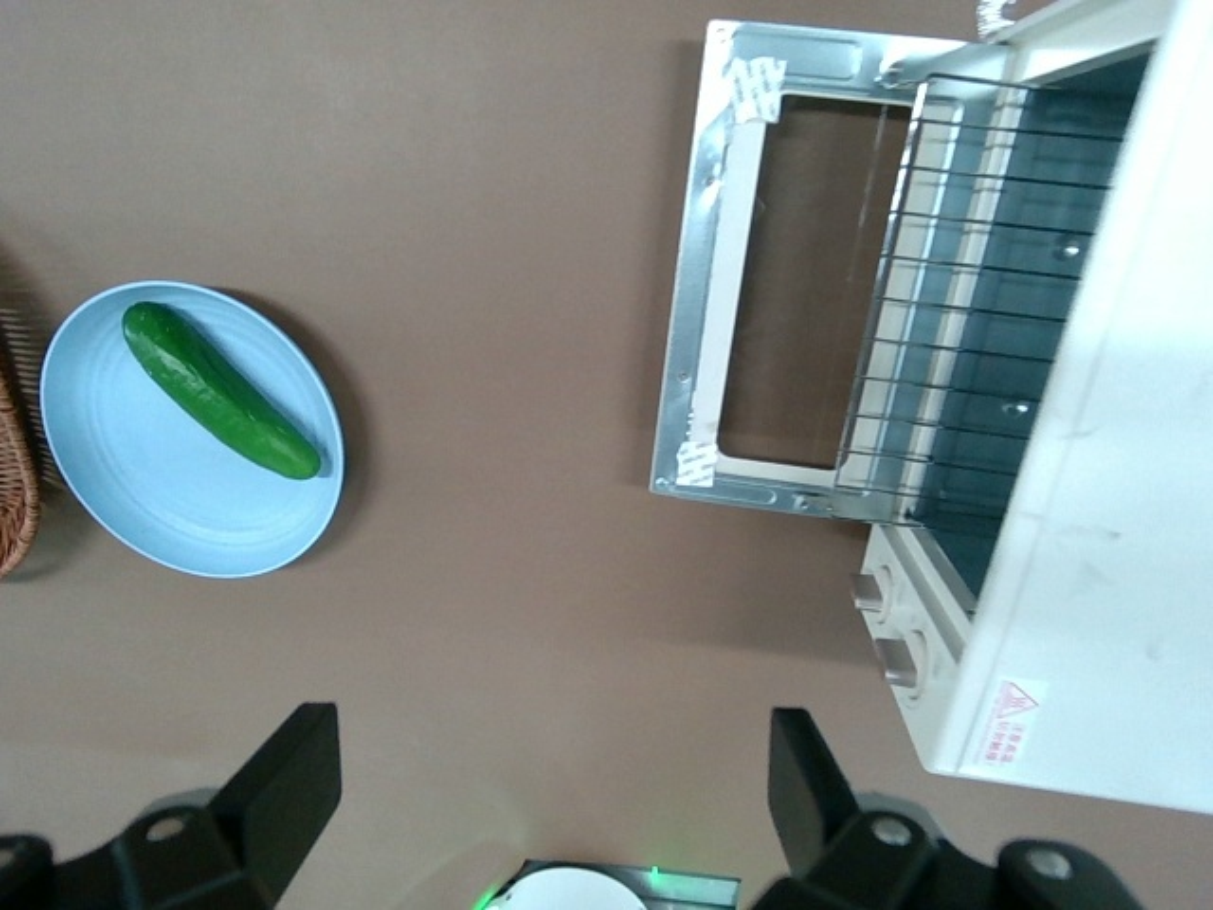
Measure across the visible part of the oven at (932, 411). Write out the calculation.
True size ≈ 39.5 cm
Endpoints: (932, 40), (932, 770)
Size in the image = 770 − 40 = 730 px
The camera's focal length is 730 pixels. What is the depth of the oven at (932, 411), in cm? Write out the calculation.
Distance = focal length × true size / size in the image = 730 × 39.5 / 730 = 39.5 cm
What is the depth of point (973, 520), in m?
0.480
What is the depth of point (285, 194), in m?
0.488
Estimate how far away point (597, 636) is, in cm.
59.3
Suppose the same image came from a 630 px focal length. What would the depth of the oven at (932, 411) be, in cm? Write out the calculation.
Distance = focal length × true size / size in the image = 630 × 39.5 / 730 = 34.1 cm
